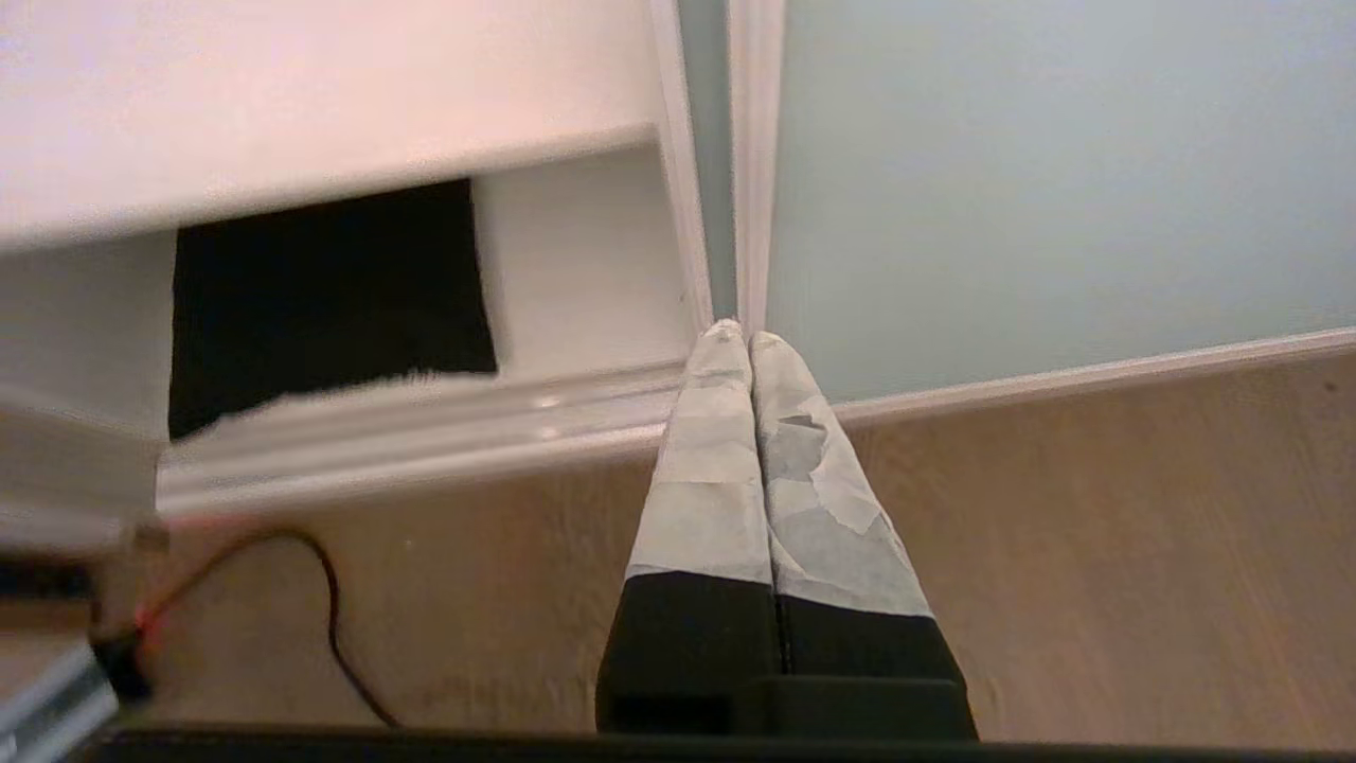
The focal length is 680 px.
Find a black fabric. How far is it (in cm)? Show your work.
Pixel: (326, 289)
Opposite edges: (174, 333), (479, 279)
Size in pixels = √((479 − 174)² + (333 − 279)²) = 310 px
True size ≈ 40.7 cm
Depth = focal length × true size ÷ size in pixels = 680 × 40.7 ÷ 310 = 89.3 cm
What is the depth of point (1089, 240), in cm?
56.9
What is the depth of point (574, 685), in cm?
86.0
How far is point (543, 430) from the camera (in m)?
0.894
